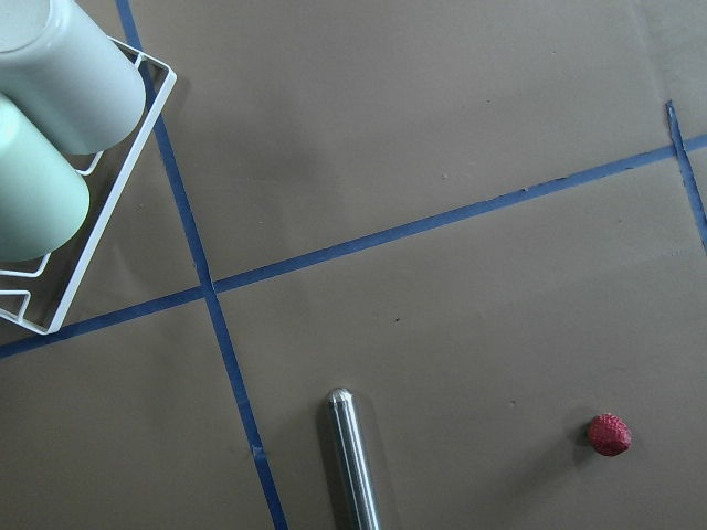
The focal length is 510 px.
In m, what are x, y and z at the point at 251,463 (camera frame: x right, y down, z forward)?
(-0.081, 0.154, 0.404)

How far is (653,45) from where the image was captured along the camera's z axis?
421mm

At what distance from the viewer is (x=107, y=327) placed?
0.402 metres

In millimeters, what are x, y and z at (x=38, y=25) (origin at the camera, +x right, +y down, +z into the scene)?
(-151, -116, 244)

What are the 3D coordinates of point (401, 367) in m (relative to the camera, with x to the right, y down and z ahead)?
(0.038, 0.079, 0.410)

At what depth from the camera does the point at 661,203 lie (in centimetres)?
41.9

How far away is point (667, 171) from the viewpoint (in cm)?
42.0

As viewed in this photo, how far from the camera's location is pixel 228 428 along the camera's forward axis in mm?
404

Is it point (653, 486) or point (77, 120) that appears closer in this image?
point (77, 120)

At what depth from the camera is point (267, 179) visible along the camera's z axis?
16.05 inches

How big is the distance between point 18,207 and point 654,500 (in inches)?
19.66

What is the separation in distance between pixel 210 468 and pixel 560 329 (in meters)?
0.300

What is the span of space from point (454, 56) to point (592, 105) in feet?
0.392

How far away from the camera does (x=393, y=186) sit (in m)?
0.411

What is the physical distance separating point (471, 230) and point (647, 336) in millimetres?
168

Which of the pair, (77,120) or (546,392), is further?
(546,392)

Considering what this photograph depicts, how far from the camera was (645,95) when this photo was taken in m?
0.420

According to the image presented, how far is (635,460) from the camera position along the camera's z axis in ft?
1.362

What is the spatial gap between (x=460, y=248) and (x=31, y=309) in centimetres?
33.8

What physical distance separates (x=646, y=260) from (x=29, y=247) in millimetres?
445
